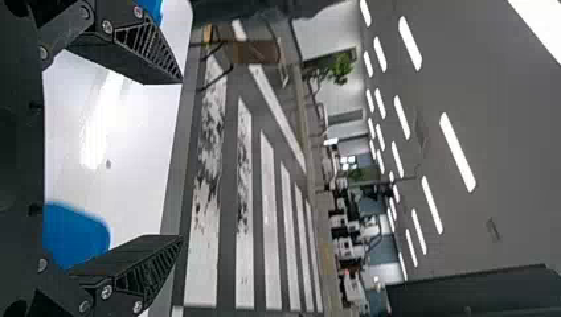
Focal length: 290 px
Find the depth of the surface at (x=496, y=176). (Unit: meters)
3.22

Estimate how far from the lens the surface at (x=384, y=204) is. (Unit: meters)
7.89

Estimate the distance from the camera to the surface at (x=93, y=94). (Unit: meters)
0.45

